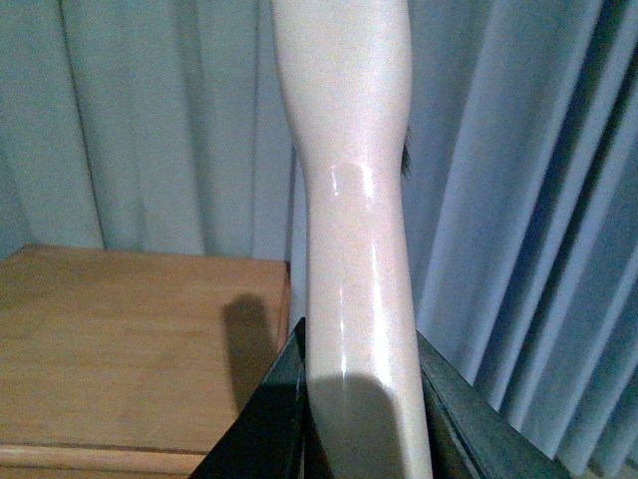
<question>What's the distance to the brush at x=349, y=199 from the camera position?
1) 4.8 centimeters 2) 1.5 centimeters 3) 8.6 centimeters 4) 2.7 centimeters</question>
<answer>3)</answer>
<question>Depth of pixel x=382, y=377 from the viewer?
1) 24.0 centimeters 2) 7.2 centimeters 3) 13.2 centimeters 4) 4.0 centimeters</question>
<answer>2)</answer>
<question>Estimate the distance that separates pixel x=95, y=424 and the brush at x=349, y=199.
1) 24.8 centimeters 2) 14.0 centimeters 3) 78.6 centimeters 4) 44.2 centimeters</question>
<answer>4)</answer>
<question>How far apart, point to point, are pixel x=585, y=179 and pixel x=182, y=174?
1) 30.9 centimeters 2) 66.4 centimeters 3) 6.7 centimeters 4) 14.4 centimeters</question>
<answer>2)</answer>
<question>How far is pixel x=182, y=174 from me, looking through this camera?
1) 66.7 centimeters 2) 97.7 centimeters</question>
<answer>1)</answer>
